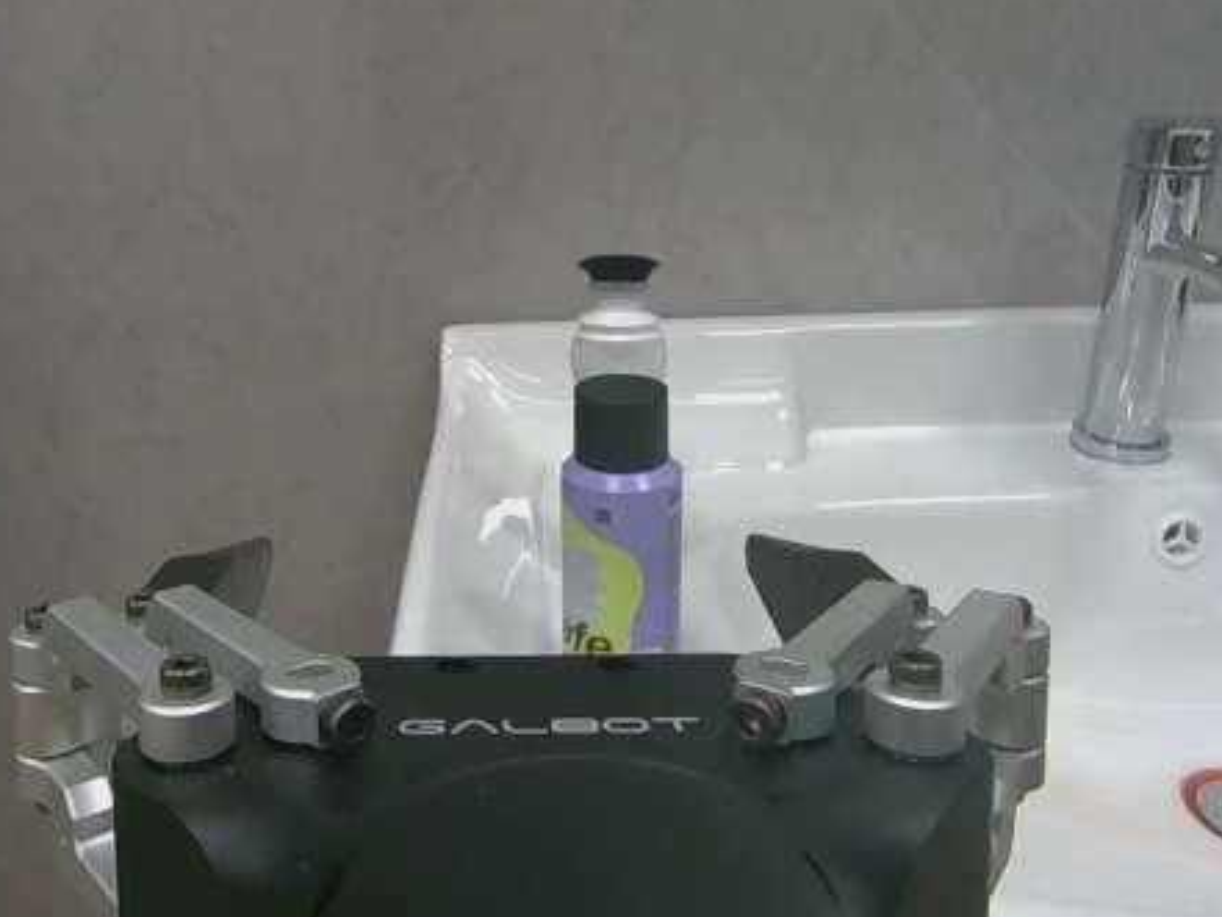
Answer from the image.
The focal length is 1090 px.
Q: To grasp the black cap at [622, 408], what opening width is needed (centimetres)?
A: 3.3 centimetres, roughly.
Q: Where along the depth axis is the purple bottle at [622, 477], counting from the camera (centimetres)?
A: I'd estimate 38.9 centimetres.
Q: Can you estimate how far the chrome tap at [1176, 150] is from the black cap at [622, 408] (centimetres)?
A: 37.5 centimetres
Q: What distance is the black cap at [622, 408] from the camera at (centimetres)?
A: Close to 39.0 centimetres.
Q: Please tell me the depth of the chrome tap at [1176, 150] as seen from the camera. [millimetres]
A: Depth: 559 millimetres.
